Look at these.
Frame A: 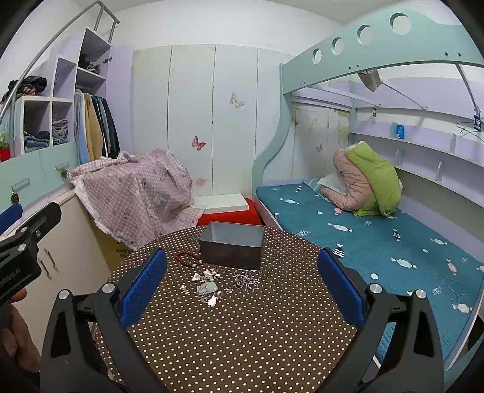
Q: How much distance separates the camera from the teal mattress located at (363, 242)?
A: About 90.0 cm.
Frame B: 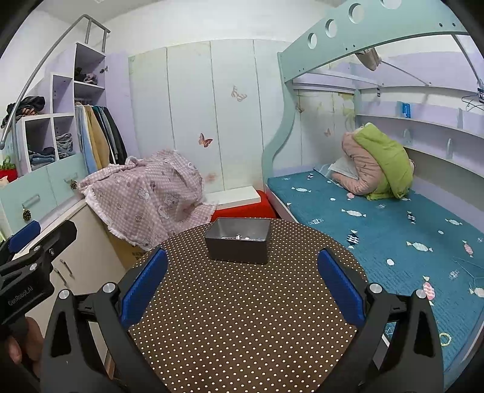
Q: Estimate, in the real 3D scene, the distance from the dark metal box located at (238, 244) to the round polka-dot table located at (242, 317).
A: About 15.6 cm.
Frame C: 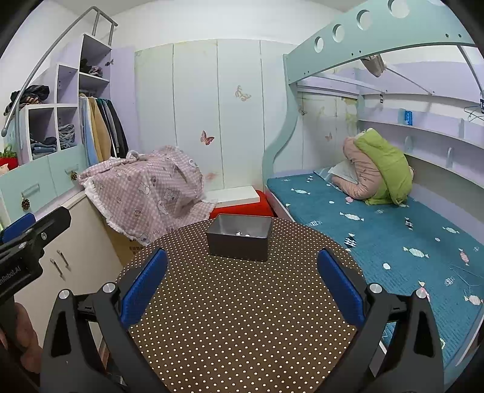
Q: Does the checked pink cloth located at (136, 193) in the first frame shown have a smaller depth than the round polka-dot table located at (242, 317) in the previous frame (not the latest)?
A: No.
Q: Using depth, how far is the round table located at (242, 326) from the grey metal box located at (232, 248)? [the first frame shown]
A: About 17.1 cm.
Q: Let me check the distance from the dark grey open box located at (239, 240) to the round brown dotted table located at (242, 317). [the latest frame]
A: About 16.8 cm.
